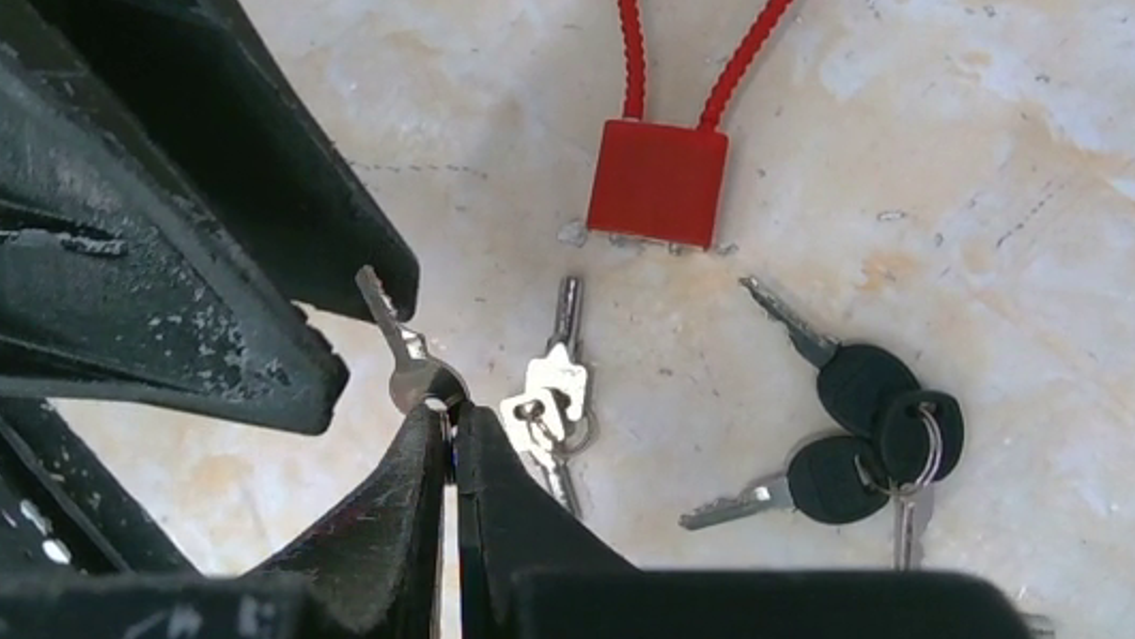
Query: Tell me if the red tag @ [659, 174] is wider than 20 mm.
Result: Yes
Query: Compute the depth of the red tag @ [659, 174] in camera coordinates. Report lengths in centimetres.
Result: 22.0 cm
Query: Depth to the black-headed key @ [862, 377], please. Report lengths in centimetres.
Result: 21.4 cm
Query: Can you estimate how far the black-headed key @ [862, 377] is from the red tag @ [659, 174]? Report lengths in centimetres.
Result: 7.4 cm
